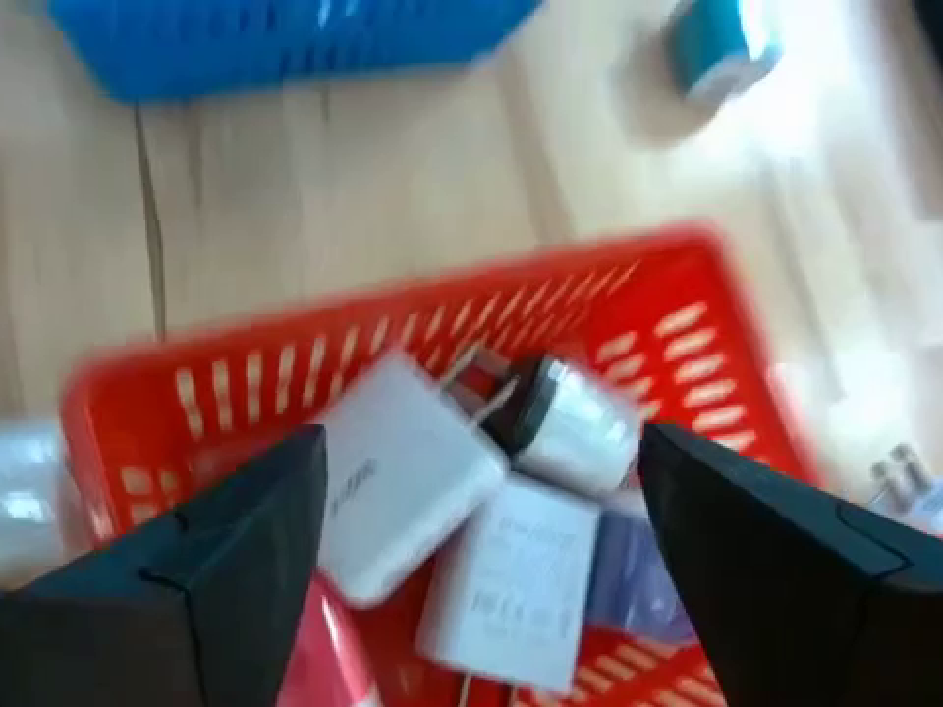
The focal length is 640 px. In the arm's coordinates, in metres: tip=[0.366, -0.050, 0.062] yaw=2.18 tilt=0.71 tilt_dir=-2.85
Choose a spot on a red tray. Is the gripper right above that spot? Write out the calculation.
Red tray: pixel (686, 295)
Where the gripper would land: (440, 477)
Offset right in the picture: about 0.067 m
Offset up in the picture: about 0.050 m
Picture right, in the arm's axes = (cos(yaw), sin(yaw)) = (cos(2.18), sin(2.18)) = (-0.572, 0.820)
Picture up, in the arm's axes = (-sin(yaw), cos(yaw)) = (-0.820, -0.572)
Move = offset right * picture right + offset up * picture up = 0.067 * (-0.572, 0.820) + 0.050 * (-0.820, -0.572) = (-0.079, 0.026) m
Target = tip + move = (0.366, -0.050) + (-0.079, 0.026) = (0.287, -0.024) m
Length of the move = sqrt((-0.079)^2 + 0.026^2) = 0.083 m
Lined up (within 0.02 m)? 0.083 >= 0.02, so no
